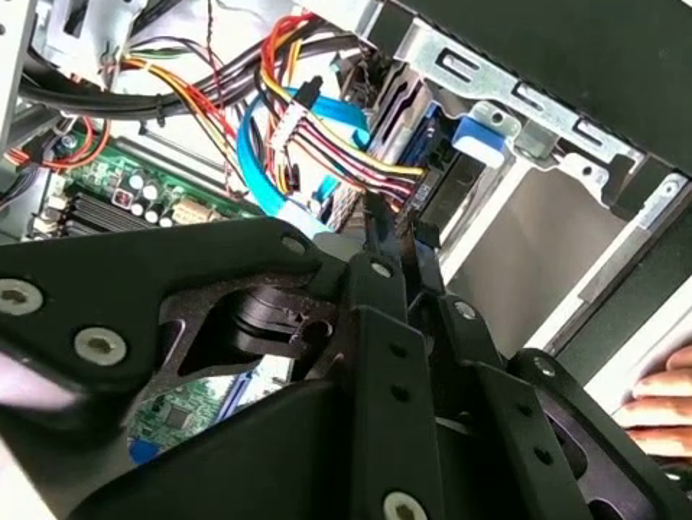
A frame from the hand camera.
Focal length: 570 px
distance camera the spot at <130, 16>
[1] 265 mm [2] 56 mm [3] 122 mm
1
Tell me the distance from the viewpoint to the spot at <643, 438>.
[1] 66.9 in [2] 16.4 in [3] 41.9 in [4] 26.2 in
2
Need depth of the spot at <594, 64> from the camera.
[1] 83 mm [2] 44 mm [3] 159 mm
3
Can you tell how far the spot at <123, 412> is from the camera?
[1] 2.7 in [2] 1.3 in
1
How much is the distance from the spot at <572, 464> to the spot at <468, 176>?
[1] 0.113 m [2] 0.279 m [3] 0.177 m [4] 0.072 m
1
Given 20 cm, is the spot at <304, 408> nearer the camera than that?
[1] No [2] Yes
2
